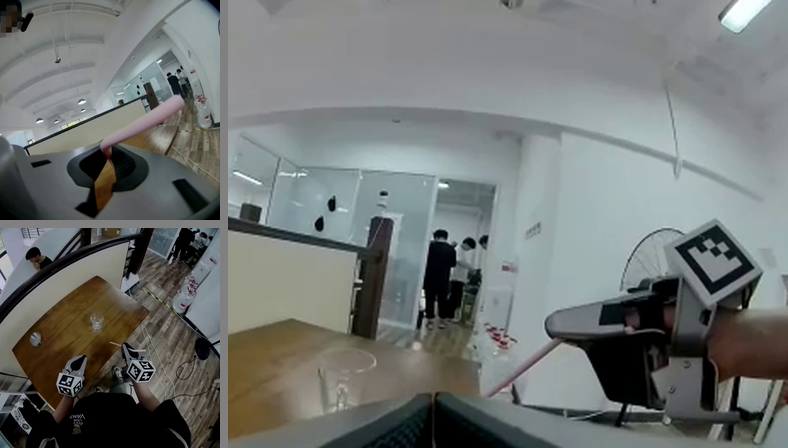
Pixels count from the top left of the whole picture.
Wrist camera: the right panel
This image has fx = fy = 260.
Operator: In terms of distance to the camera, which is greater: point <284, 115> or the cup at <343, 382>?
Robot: point <284, 115>
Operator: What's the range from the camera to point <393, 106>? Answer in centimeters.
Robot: 180.5
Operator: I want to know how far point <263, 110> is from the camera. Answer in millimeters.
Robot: 1620
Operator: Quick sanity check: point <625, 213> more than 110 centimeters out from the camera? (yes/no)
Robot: Yes.
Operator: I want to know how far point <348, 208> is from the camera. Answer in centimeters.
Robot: 339.4
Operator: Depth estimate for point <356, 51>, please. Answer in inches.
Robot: 72.7
